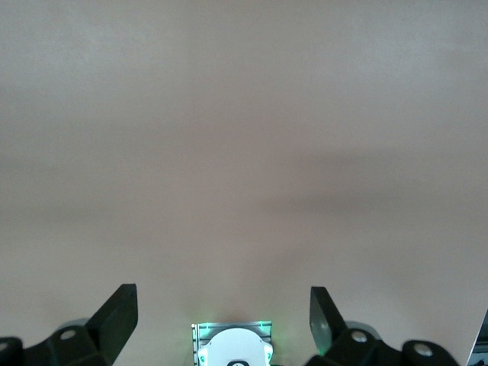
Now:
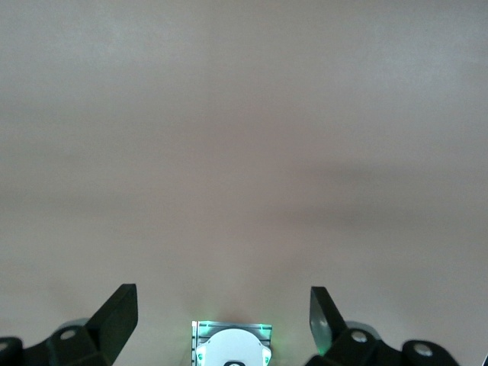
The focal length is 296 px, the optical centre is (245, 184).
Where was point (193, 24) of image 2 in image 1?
[170, 26]
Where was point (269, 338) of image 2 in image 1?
[270, 334]
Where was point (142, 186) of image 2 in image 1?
[130, 193]
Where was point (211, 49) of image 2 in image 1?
[191, 51]
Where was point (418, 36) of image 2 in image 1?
[396, 27]
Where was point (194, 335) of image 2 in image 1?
[194, 338]
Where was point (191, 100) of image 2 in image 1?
[174, 103]
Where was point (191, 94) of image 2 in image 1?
[173, 98]
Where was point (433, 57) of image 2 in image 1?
[411, 46]
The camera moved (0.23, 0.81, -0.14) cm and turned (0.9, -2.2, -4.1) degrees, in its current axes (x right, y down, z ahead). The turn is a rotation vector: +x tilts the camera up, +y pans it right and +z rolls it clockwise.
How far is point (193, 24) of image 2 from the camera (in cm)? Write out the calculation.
In image 1: (170, 26)
Lens distortion: small
Without the rotation = (170, 26) rotated by (-0.9, 2.2, 4.1) degrees = (194, 29)
Parallax in y = 29 - 24 = 5 px, too small to triangulate
Depth ≈ 51.9 cm
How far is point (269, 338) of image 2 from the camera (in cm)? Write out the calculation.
In image 1: (270, 334)
Lens distortion: small
Without the rotation = (270, 334) rotated by (-0.9, 2.2, 4.1) degrees = (271, 342)
Parallax in y = 342 - 338 = 4 px, too small to triangulate
Depth ≈ 73.8 cm
